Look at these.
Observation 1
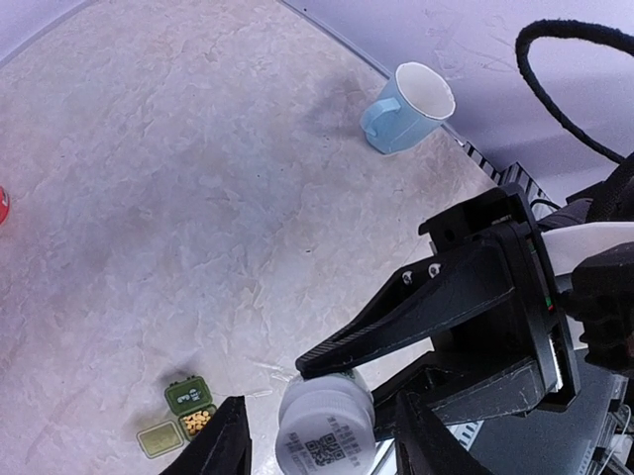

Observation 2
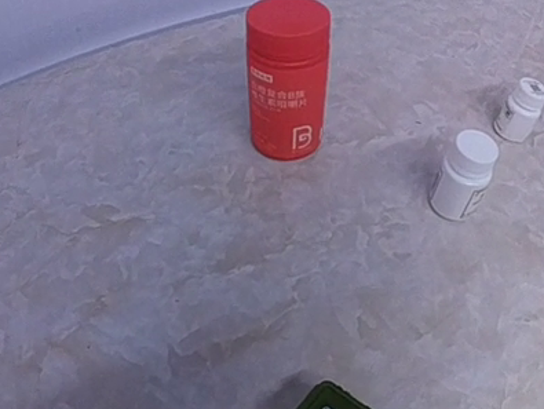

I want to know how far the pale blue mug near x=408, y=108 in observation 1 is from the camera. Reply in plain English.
The depth is 35.2 centimetres.
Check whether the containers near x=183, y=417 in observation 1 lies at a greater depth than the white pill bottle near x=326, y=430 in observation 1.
Yes.
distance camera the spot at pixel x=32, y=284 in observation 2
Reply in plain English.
Roughly 29.0 centimetres from the viewpoint.
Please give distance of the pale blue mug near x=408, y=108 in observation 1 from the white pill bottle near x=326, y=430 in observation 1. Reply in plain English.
Around 34.7 centimetres, point to point.
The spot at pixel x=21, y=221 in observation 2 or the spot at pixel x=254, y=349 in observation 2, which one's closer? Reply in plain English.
The spot at pixel x=254, y=349 in observation 2 is in front.
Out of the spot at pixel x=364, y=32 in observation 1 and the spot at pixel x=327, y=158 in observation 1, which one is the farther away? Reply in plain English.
I'd go with the spot at pixel x=364, y=32 in observation 1.
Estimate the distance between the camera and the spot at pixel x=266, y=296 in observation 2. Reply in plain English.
Maybe 28.4 centimetres.
